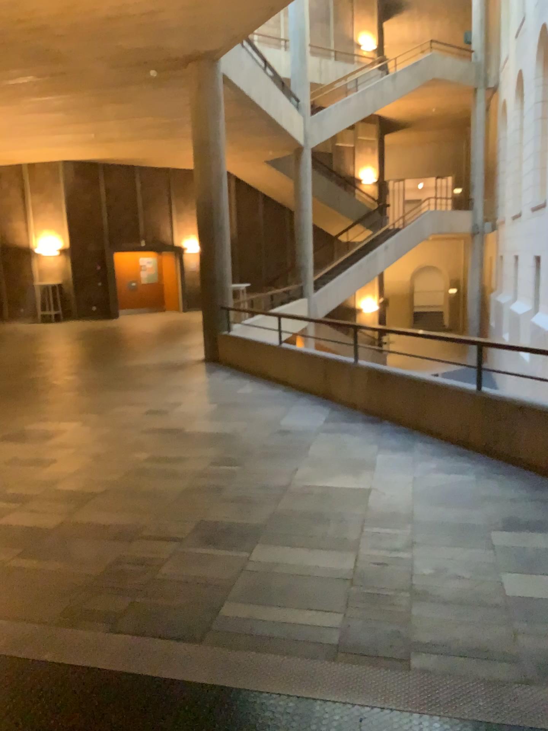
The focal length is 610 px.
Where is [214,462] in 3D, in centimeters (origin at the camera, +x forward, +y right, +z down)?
(498, -48, 85)

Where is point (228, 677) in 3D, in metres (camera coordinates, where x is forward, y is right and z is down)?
(2.43, -0.18, 1.26)

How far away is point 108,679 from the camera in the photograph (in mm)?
2445

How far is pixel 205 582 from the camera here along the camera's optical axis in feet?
10.4

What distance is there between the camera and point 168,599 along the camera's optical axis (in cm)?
302

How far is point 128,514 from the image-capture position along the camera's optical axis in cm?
405

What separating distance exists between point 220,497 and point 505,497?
6.44 feet

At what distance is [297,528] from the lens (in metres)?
3.79

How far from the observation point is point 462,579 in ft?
10.3

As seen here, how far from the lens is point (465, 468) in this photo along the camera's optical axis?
4715 millimetres

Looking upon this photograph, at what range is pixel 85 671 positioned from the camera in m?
2.49

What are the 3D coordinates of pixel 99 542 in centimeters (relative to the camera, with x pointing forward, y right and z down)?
(366, -103, 110)

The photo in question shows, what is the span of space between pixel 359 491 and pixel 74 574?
78.6 inches

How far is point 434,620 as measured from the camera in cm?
280

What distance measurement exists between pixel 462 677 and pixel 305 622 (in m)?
0.72

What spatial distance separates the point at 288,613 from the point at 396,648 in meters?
0.53
